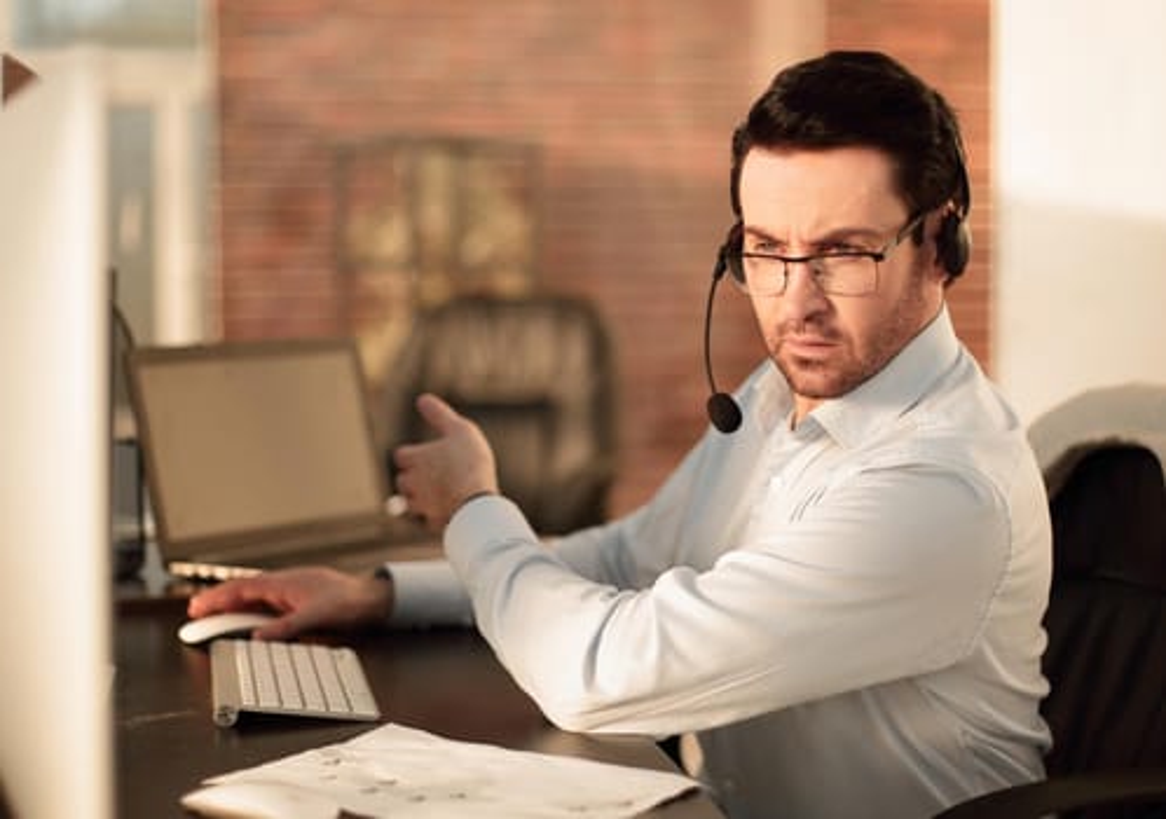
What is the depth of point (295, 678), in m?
2.85
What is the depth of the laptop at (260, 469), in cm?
339.2
